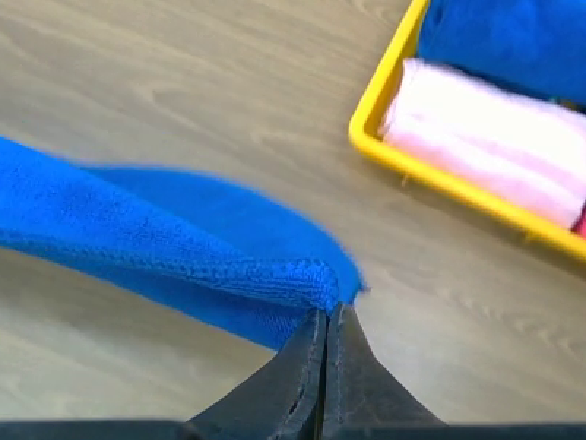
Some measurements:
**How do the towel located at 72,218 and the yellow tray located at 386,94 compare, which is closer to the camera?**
Should be the towel.

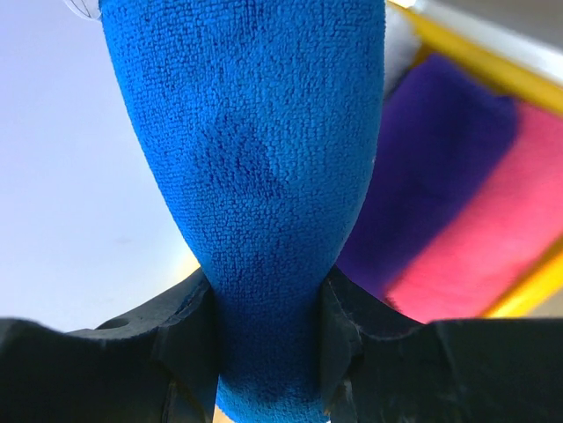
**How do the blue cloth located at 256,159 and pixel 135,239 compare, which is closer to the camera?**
Should be the blue cloth located at 256,159.

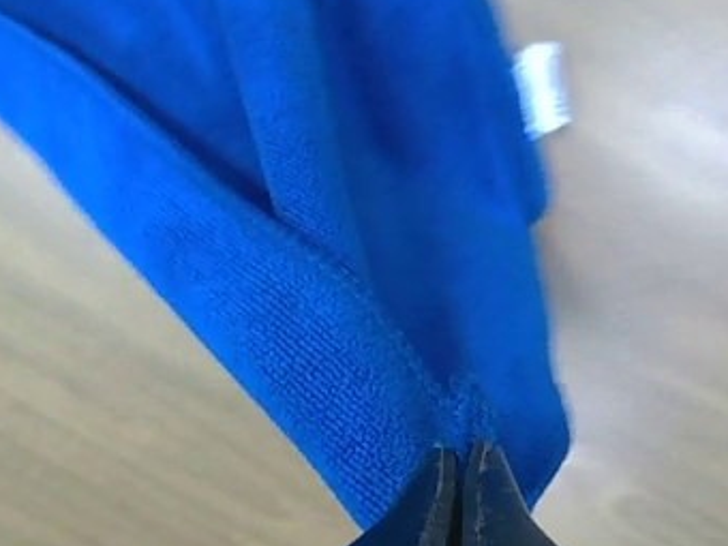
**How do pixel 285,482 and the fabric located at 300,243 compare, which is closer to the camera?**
Should be the fabric located at 300,243.

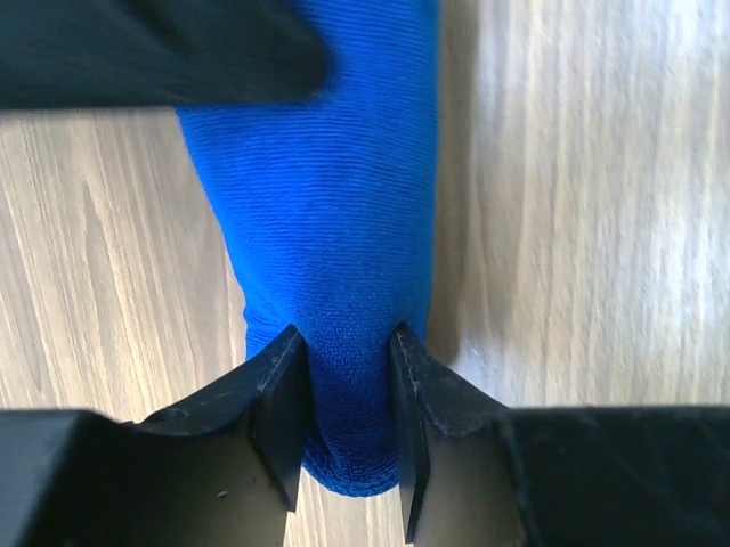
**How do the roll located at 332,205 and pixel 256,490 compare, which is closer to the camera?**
Should be pixel 256,490.

